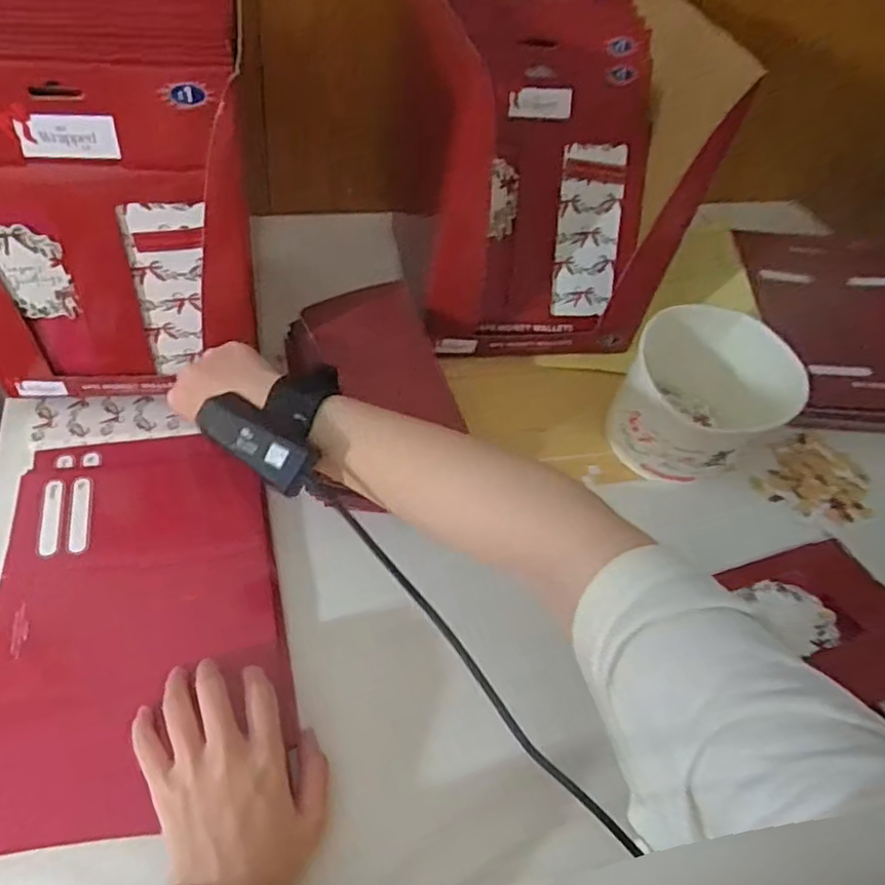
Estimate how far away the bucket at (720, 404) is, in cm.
53.7
